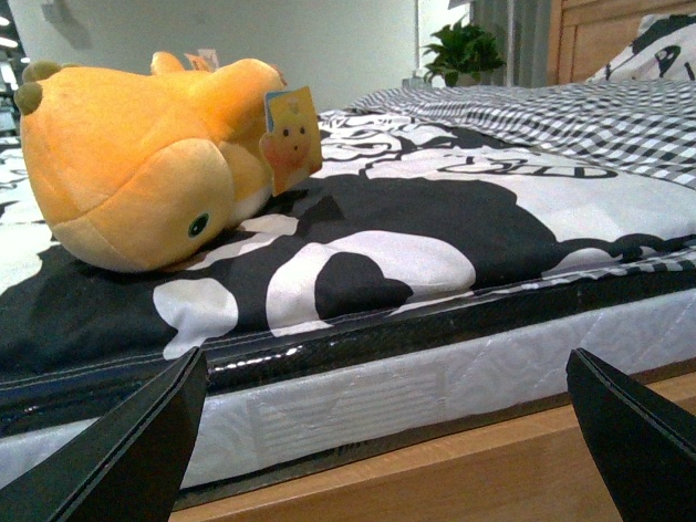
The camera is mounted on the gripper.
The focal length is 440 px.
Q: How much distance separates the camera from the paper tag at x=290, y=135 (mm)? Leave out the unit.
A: 330
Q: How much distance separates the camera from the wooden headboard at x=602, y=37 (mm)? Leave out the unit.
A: 1499
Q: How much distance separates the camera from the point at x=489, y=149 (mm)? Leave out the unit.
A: 517
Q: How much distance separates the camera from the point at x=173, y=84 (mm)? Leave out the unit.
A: 307
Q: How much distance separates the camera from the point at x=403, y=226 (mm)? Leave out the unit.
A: 287
